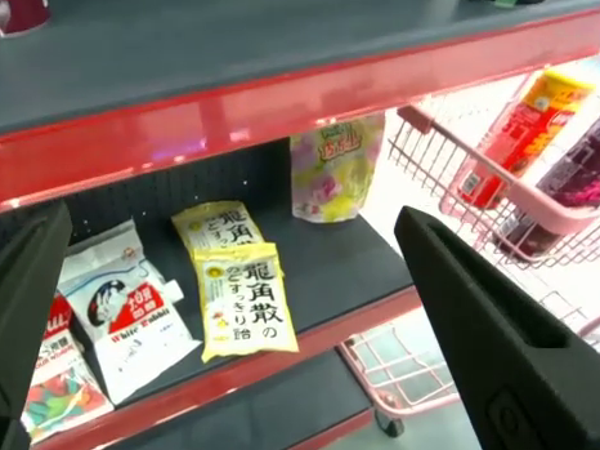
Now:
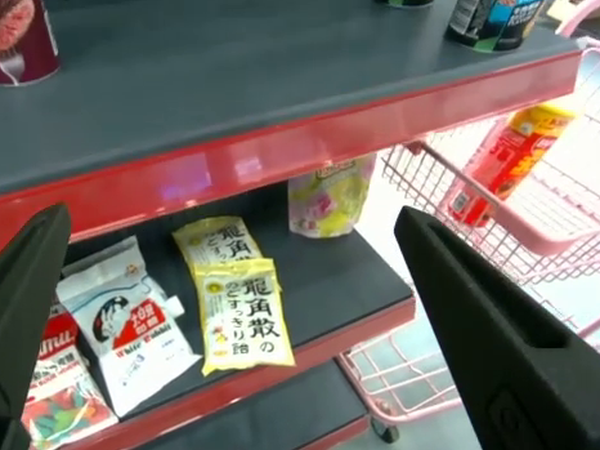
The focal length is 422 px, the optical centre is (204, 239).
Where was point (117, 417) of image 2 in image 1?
[113, 404]
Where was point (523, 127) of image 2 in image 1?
[538, 101]
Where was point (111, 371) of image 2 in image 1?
[106, 357]
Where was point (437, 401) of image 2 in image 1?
[442, 394]
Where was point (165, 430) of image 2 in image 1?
[162, 418]
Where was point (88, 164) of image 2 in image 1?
[77, 109]
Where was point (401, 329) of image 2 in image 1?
[405, 318]
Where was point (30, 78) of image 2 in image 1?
[17, 28]
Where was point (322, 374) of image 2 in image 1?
[324, 365]
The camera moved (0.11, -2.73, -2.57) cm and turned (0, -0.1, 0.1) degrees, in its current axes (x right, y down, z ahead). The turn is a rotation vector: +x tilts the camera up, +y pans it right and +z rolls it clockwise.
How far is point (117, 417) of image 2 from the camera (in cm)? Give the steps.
Same point in image 1: (113, 404)
Lens distortion: small
With the camera's turn undone = (113, 404) rotated by (0, 0.1, -0.1) degrees = (114, 404)
Parallax in y = 404 - 417 = -13 px
Pixels from centre = 404 - 239 = 165 px
Depth = (focal length * move down - pixels from centre * move ahead) / parallax = (422 * (-2.73) - 165 * (-2.57)) / (-13) = (-1152.06 - (-424.05)) / (-13) = -728.01 / (-13) = 56.0 cm
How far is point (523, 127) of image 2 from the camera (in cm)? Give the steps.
Same point in image 1: (538, 101)
Lens distortion: small
With the camera's turn undone = (538, 101) rotated by (0, 0.1, -0.1) degrees = (539, 100)
Parallax in y = 100 - 127 = -27 px
Pixels from centre = 100 - 239 = -139 px
Depth = (focal length * move down - pixels from centre * move ahead) / parallax = (422 * (-2.73) - (-139) * (-2.57)) / (-27) = (-1152.06 - 357.23) / (-27) = -1509.29 / (-27) = 55.9 cm
